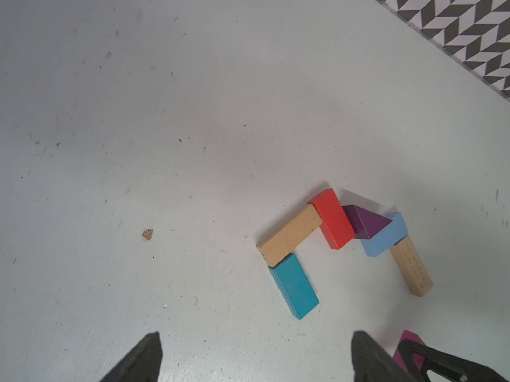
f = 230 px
the red rectangular block at (337, 229) max extent (centimeters):
6.1
length estimate for the teal block at (288, 273) (centimeters):
6.0
width of the teal block at (288, 273) (centimeters):
3.2
line length the light blue rectangular block at (395, 230) to the red rectangular block at (337, 229) (centimeters):
8.8
breadth of the red rectangular block at (337, 229) (centimeters):
3.3
